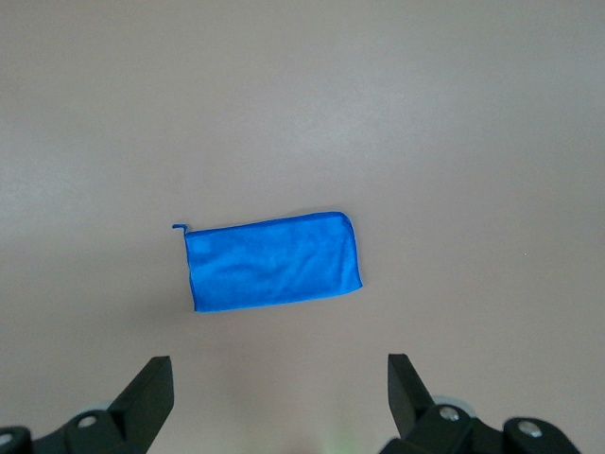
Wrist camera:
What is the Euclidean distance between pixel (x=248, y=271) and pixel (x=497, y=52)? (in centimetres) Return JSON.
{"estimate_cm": 56.6}
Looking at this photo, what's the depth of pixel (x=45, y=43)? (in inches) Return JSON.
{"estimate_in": 23.4}
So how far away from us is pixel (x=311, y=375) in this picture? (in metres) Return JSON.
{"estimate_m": 0.689}
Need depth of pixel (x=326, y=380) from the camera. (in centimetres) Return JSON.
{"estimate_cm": 69.1}
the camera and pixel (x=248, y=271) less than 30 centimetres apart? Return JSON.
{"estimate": false}
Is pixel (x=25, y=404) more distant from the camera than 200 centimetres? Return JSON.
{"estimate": false}
